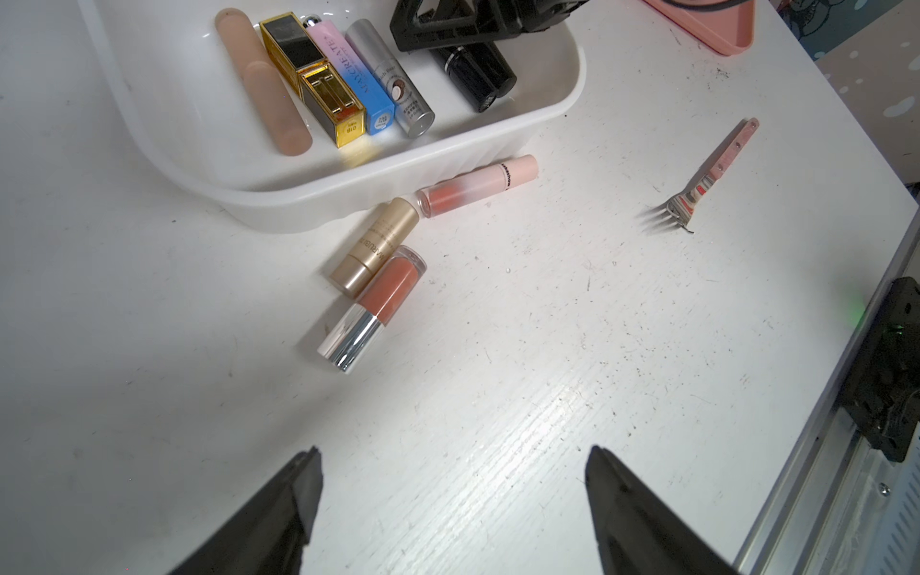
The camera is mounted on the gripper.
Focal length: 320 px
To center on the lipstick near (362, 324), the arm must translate left.
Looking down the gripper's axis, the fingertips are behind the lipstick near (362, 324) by 3.4 in.
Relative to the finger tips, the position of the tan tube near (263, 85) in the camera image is higher.
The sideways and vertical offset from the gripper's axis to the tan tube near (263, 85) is 4.5 in to the left and 3.9 in up.
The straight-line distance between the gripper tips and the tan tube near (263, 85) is 8.6 in.
